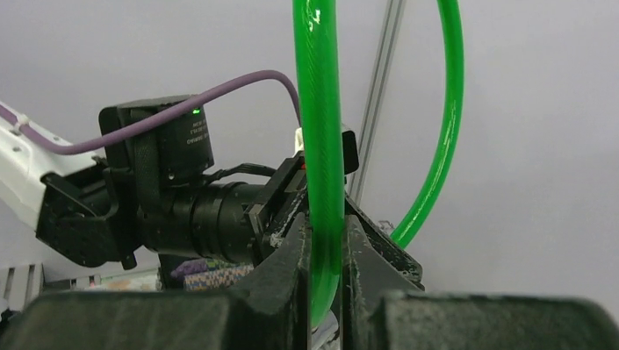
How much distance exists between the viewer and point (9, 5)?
584 millimetres

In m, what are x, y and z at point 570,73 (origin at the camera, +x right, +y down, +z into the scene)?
(0.415, -0.162, 0.578)

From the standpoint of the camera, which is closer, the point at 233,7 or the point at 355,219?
the point at 355,219

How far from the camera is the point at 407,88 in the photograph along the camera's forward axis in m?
0.881

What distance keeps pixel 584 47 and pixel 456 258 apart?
1.505 ft

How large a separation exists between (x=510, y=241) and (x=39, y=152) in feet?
2.339

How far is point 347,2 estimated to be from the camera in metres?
0.831

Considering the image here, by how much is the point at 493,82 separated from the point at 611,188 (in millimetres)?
268

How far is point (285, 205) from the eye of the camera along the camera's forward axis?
23.0cm

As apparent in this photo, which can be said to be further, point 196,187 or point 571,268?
point 571,268

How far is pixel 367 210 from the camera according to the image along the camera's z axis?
1.048m

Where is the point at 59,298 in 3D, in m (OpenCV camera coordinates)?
(-0.023, 0.011, 0.035)

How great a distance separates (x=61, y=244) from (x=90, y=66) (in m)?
0.479

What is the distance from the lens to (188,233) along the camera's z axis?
260 millimetres

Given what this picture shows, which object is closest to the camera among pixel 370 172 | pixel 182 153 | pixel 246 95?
pixel 182 153

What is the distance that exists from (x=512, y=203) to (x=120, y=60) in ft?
2.453

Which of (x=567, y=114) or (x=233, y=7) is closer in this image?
(x=567, y=114)

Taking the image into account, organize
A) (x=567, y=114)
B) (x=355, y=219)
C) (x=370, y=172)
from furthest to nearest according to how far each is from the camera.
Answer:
(x=370, y=172) → (x=567, y=114) → (x=355, y=219)

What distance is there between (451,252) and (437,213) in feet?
0.291

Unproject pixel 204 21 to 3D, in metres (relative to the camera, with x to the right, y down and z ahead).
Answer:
(-0.195, -0.286, 0.716)

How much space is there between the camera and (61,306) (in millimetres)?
35

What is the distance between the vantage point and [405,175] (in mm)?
913

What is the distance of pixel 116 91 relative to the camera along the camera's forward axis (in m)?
0.697
